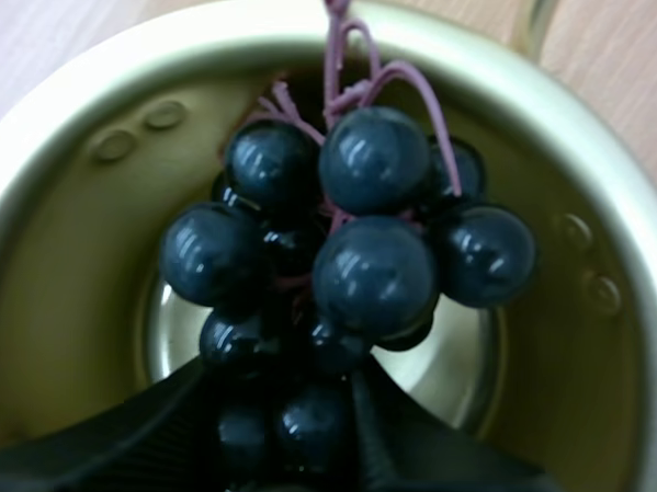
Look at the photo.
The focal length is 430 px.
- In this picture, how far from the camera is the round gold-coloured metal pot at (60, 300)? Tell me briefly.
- 11.4 cm or so.
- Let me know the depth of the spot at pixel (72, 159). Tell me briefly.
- It's about 9.7 cm away.
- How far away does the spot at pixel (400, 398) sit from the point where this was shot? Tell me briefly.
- 8.6 cm from the camera.
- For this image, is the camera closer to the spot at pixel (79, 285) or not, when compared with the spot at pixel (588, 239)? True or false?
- false
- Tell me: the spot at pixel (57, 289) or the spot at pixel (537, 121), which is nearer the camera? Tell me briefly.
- It looks like the spot at pixel (537, 121) is nearer.
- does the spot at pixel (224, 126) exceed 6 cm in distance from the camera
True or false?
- true
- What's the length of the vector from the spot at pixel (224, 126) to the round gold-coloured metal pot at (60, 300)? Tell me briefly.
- roughly 6.3 cm
